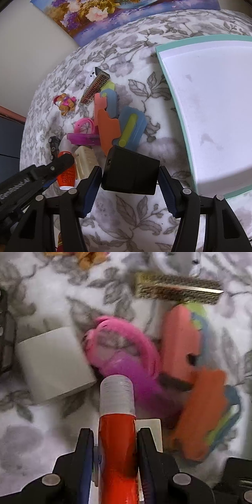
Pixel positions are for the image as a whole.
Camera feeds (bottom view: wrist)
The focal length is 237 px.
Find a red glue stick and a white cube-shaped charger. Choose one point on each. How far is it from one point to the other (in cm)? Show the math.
Red glue stick: at (116, 445), depth ≈ 10.8 cm
White cube-shaped charger: at (54, 368), depth ≈ 14.4 cm
Difference in the image plane ≈ 5.3 cm
Depth difference = 14.4 − 10.8 = 3.6 cm
Total distance = √(difference in the image plane² + depth difference²) = √(5.3² + 3.6²) = 6.4 cm
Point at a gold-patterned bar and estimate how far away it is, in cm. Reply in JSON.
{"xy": [177, 289], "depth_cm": 19.2}
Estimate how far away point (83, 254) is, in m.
0.18
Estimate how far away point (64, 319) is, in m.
0.18
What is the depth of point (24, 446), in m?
0.15
